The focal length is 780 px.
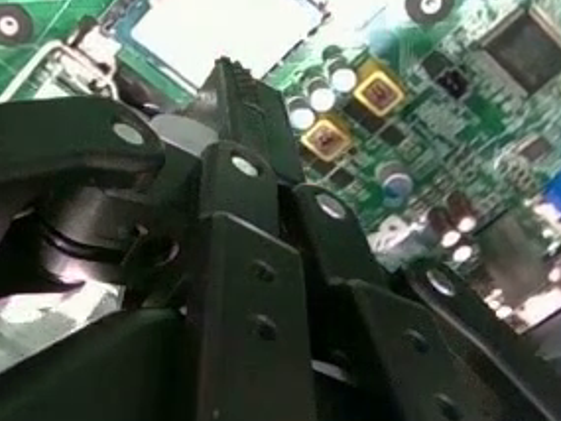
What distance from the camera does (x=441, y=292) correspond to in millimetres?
124

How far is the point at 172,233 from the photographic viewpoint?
0.11 metres

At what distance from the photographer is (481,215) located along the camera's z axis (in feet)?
0.78

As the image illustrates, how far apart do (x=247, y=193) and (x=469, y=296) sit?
0.133ft

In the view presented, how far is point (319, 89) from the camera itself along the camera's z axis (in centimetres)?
20.0

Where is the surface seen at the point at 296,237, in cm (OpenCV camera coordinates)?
(0.2, 0.4, 12.4)

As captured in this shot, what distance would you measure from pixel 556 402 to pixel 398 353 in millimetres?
32

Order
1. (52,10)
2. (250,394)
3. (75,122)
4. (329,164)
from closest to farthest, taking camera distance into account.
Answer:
(250,394) < (75,122) < (52,10) < (329,164)

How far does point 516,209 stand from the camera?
0.24 m

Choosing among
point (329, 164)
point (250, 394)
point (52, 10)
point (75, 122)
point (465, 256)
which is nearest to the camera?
point (250, 394)

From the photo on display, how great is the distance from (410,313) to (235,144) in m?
0.04

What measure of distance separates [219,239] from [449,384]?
0.105 ft

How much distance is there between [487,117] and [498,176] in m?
0.02

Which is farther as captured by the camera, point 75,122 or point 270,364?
point 75,122

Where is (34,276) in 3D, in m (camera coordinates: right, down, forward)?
(-0.035, 0.010, 0.110)

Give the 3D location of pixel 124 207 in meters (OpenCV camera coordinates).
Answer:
(-0.022, 0.000, 0.110)

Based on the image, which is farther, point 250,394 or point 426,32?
point 426,32

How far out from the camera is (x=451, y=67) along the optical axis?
204mm

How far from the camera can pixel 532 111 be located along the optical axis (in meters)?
0.22

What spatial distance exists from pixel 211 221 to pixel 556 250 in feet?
0.55

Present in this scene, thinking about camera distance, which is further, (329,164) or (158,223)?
(329,164)

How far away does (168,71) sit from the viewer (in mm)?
197

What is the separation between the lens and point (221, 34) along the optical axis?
19.2 cm
